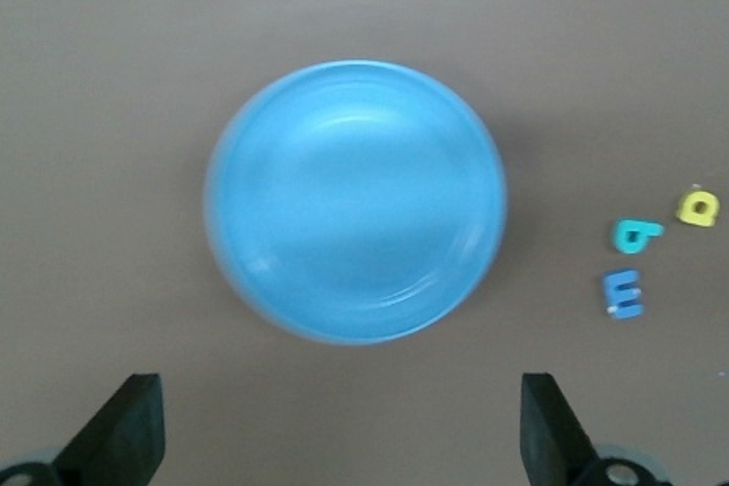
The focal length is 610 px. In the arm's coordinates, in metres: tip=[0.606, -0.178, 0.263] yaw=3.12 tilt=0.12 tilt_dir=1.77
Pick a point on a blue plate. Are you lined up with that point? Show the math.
Blue plate: pixel (354, 197)
Going straight down, the gripper lands at: (357, 171)
Error right in the image: about -0.002 m
Error up in the image: about -0.018 m
Image right, in the arm's axes = (cos(yaw), sin(yaw)) = (cos(3.12), sin(3.12)) = (-1.000, 0.022)
Image up, in the arm's axes = (-sin(yaw), cos(yaw)) = (-0.022, -1.000)
Move = error right * image right + error up * image up = -0.002 * (-1.000, 0.022) + (-0.018) * (-0.022, -1.000) = (0.002, 0.018) m
Goal = tip + move = (0.606, -0.178) + (0.002, 0.018) = (0.608, -0.160) m
Distance to move = sqrt(0.002^2 + 0.018^2) = 0.018 m
Lined up (within 0.02 m)? 0.018 < 0.02, so yes
